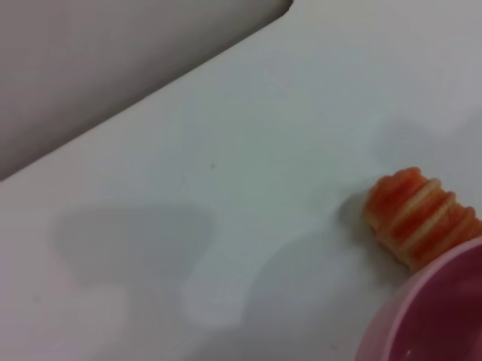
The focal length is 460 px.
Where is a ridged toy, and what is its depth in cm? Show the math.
Location: (421, 219)
Endpoints: (389, 250), (446, 191)
Apparent size = √((446 − 389)² + (250 − 191)²) = 82 px
True size ≈ 5.4 cm
Depth = focal length × true size / apparent size = 460 × 5.4 / 82 = 30.3 cm
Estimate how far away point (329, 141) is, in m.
0.359
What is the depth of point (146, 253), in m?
0.307
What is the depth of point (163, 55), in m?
0.387
